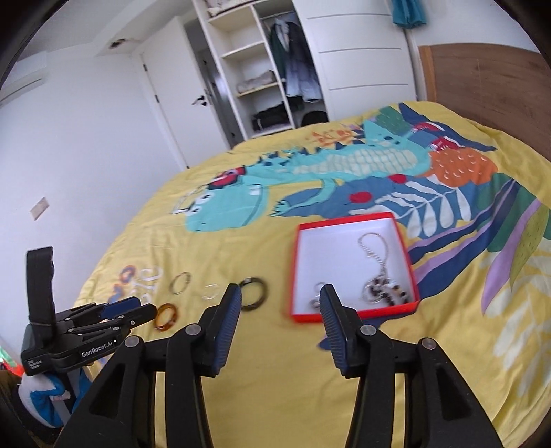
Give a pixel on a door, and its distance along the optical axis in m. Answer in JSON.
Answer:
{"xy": [172, 103], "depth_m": 1.746}

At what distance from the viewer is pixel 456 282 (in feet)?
0.873

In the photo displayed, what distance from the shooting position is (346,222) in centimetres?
42.9

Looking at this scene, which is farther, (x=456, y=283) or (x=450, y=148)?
(x=450, y=148)

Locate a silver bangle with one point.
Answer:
[181, 283]

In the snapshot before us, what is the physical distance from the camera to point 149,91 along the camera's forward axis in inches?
66.78

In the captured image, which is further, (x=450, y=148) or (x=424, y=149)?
(x=424, y=149)

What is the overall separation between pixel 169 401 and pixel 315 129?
4.152ft

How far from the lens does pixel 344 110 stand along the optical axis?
51.47 inches

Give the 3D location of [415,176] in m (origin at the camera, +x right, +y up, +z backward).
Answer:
(0.394, 0.171, -0.515)

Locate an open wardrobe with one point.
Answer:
[269, 69]

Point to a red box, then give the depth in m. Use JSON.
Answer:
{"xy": [357, 275], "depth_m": 0.365}

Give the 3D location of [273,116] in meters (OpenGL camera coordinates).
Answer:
(-0.058, 0.959, -1.538)

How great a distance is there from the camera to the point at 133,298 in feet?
0.707

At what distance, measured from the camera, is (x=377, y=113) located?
2.954ft

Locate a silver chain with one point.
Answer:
[374,250]

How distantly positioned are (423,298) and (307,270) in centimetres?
22.5

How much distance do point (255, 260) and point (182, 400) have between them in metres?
0.430

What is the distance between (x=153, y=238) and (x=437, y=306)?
858 millimetres

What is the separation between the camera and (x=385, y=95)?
3.819 feet

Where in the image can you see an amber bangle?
(167,316)

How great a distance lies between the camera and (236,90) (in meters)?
1.390

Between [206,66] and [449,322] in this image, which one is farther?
[206,66]
